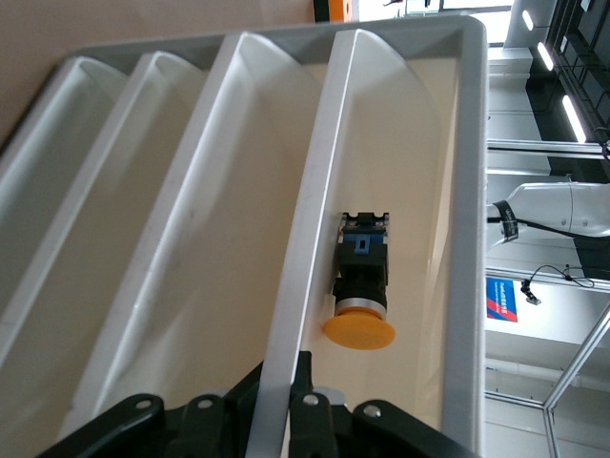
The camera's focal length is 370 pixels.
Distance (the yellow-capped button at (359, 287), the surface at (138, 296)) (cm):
11.1
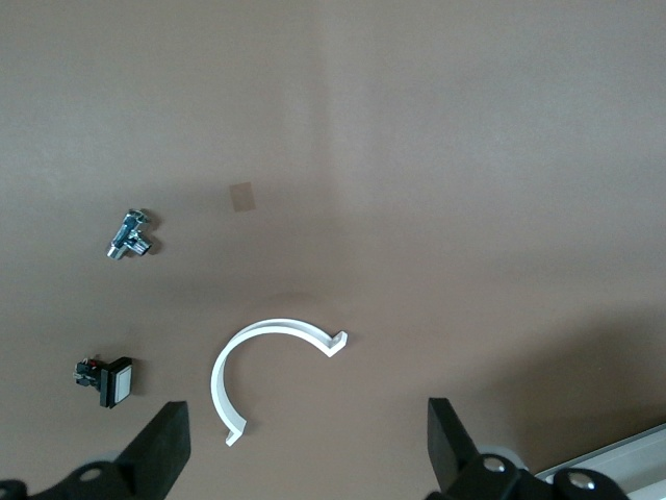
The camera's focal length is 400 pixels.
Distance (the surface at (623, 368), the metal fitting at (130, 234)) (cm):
58.0
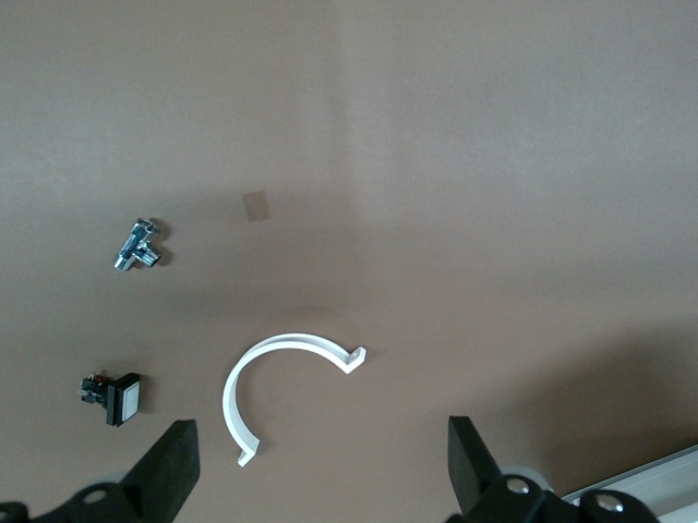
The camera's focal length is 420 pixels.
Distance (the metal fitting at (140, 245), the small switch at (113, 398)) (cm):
17.0
